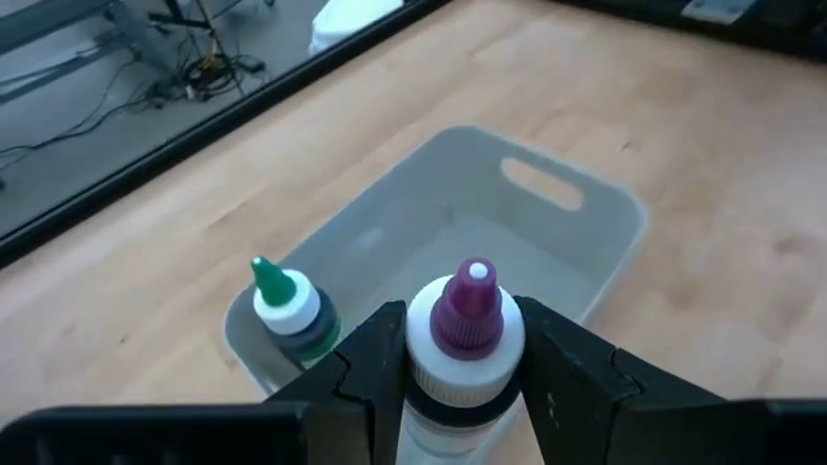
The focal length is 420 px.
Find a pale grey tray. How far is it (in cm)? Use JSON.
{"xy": [460, 206], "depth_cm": 30.9}
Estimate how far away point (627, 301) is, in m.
0.268
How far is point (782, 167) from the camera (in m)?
0.316
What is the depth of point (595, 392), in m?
0.064
